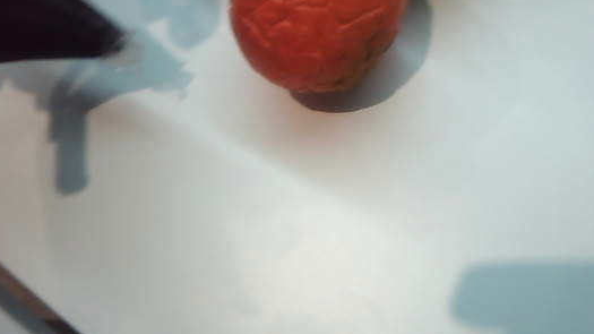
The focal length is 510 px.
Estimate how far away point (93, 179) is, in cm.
27.5
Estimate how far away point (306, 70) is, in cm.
20.8
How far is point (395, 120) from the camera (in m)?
0.24
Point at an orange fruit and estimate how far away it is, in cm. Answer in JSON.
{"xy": [315, 14], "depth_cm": 19.2}
